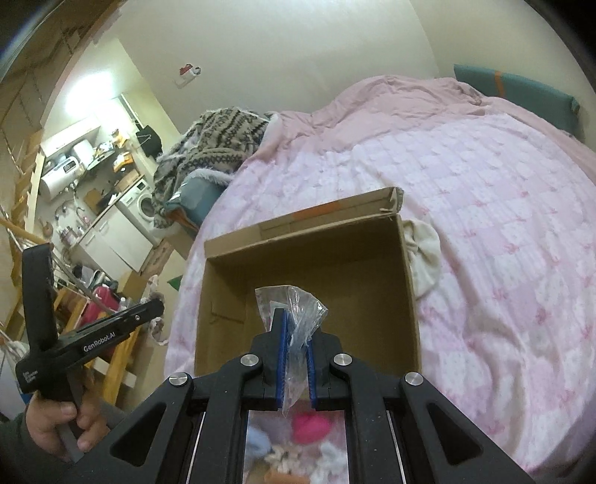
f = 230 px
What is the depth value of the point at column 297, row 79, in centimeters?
125.9cm
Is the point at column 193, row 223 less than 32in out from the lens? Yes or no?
Yes
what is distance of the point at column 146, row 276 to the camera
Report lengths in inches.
85.5in
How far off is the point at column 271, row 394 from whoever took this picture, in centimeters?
6.7cm
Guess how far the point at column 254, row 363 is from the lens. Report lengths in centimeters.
7.7cm
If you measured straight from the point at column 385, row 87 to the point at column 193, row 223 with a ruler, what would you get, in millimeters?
1323mm
